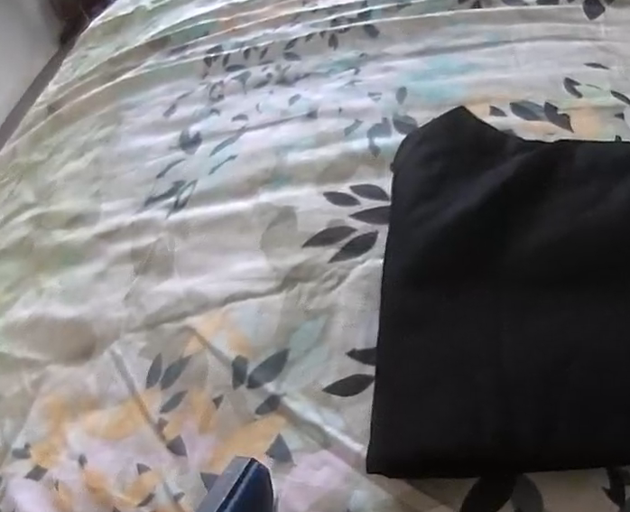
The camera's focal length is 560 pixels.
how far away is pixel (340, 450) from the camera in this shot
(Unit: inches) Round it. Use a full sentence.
Measured from the camera, pixel (340, 450) is 12 inches away.
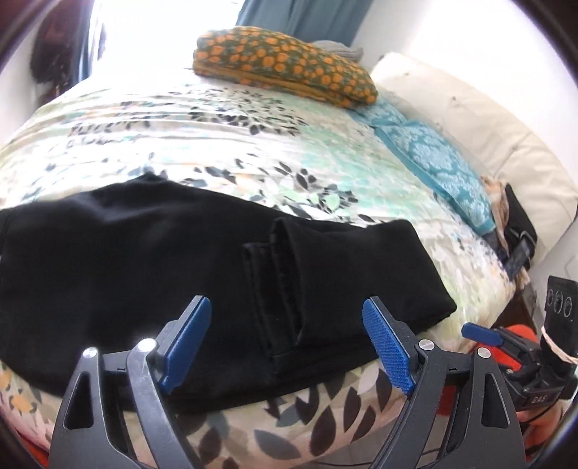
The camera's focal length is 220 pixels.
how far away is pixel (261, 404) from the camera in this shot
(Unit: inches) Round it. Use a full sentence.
Measured from the camera, pixel (261, 404) is 6 inches away.
